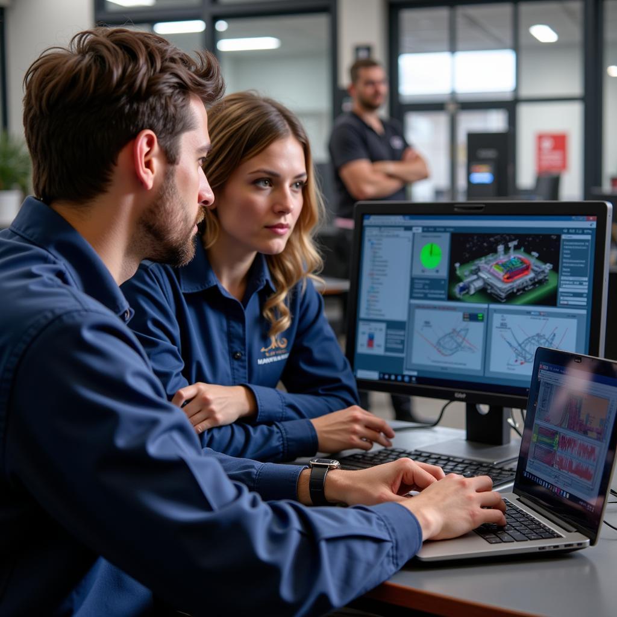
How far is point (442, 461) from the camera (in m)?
1.40
